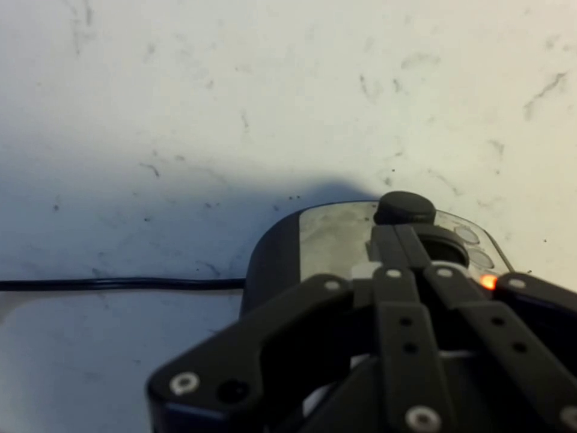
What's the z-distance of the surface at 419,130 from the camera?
I'd estimate 22.8cm.

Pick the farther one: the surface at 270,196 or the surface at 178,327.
The surface at 178,327 is deeper.

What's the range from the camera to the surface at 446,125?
Somewhere near 22.6cm.

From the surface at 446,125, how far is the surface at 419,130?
Around 1.4cm, point to point.

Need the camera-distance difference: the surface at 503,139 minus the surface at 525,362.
That's about 14.7cm.

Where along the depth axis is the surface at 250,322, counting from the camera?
I'd estimate 10.6cm.

